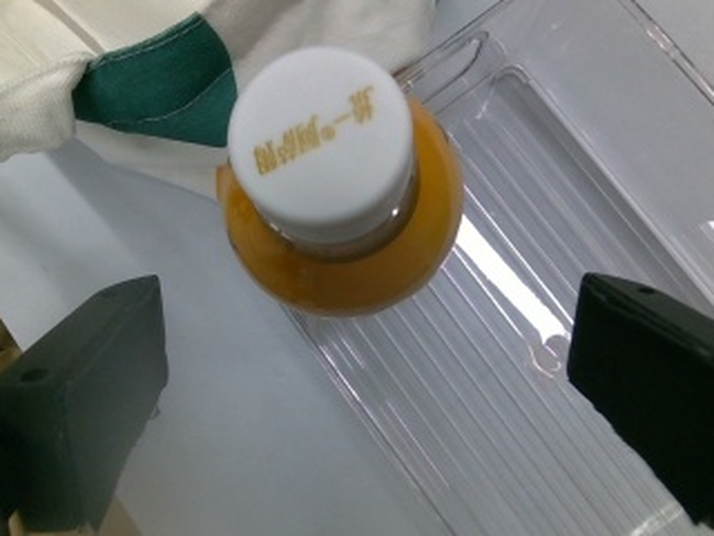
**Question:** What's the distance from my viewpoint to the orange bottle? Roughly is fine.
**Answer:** 7cm

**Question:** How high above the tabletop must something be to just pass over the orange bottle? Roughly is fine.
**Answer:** 17cm

